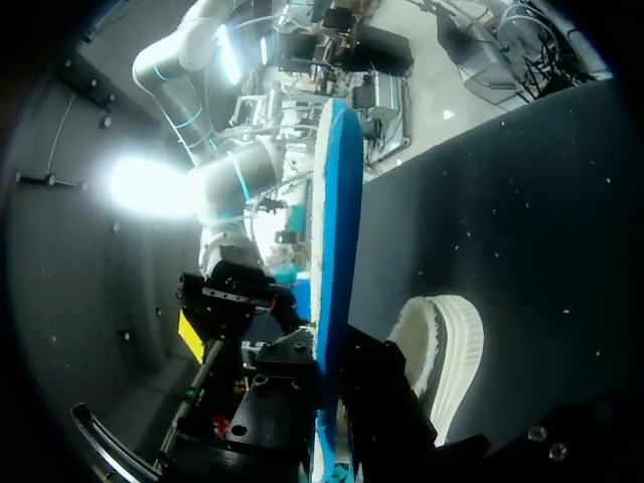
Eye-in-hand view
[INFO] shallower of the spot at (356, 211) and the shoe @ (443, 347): The spot at (356, 211).
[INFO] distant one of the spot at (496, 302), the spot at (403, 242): The spot at (403, 242).
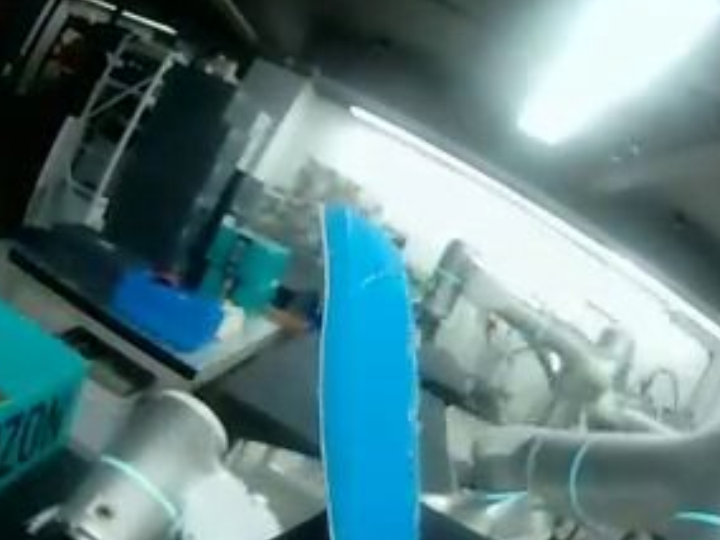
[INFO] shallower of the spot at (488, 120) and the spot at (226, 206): The spot at (226, 206).
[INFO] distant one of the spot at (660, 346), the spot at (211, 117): The spot at (660, 346).
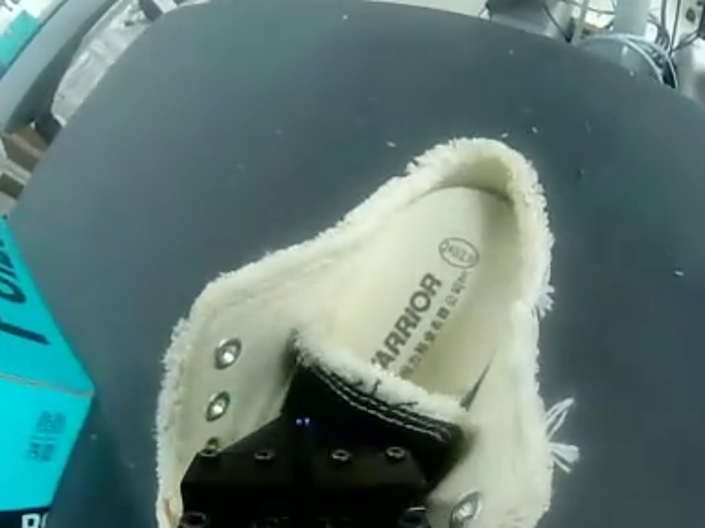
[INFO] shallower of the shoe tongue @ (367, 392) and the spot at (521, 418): The spot at (521, 418).
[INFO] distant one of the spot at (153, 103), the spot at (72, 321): The spot at (153, 103).
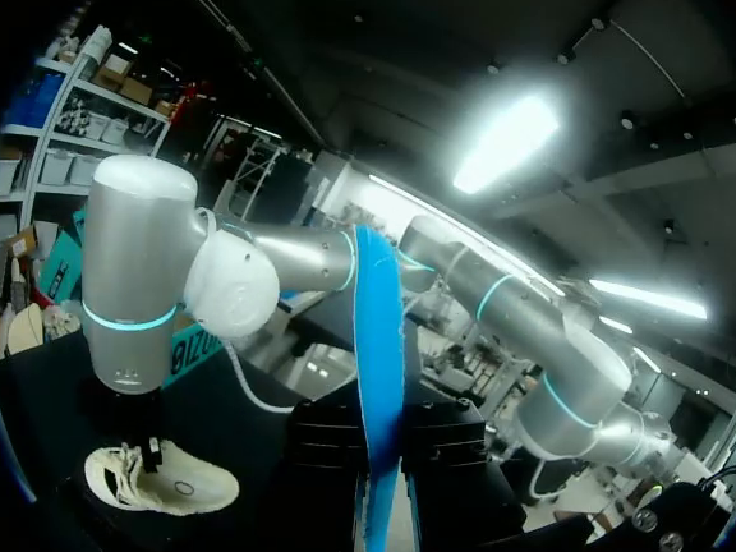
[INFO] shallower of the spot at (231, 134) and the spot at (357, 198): The spot at (231, 134).
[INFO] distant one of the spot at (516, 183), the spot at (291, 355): The spot at (516, 183).
